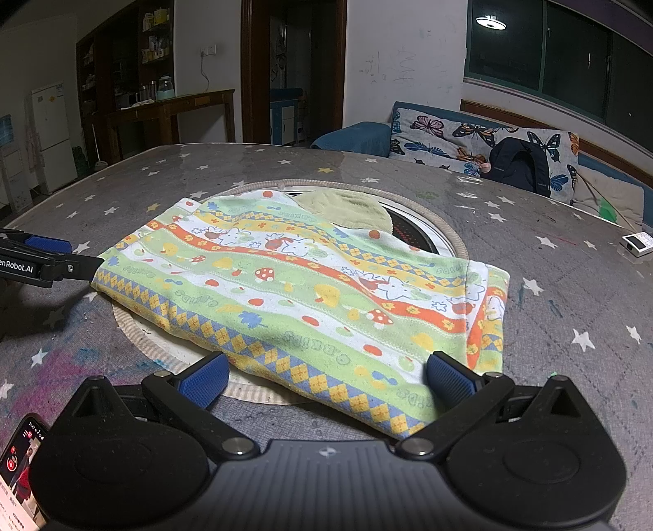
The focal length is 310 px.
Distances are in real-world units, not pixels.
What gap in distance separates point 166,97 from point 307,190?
8.485ft

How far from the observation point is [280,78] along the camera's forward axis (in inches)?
133.65

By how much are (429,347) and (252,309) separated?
0.099 m

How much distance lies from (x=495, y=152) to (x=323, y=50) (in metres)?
3.220

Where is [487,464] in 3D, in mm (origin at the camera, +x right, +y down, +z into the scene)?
(31, 38, 43)

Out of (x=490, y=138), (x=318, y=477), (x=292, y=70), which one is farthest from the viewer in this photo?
(x=292, y=70)

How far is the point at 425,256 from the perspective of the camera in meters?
0.231

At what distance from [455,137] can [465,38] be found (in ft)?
2.395

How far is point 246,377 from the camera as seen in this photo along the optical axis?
0.147m

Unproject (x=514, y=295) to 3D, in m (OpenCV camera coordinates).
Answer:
(0.149, 0.022, 0.209)

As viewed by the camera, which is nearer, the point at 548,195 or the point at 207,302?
the point at 207,302

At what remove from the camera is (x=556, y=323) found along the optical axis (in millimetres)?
182

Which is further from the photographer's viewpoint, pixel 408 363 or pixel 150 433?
pixel 408 363

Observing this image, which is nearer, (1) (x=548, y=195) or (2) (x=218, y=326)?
(2) (x=218, y=326)

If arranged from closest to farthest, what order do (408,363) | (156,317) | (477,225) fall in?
(408,363) → (156,317) → (477,225)

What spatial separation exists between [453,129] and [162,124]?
5.791 feet

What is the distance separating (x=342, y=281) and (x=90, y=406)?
0.499 feet

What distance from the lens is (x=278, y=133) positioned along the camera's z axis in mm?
3094

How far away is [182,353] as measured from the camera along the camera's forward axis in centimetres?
15.6

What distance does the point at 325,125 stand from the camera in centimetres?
361.0

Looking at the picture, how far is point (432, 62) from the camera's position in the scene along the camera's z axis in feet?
5.037

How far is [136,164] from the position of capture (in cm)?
53.6

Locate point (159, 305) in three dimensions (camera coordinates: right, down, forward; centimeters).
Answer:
(-10.2, 2.4, 16.7)
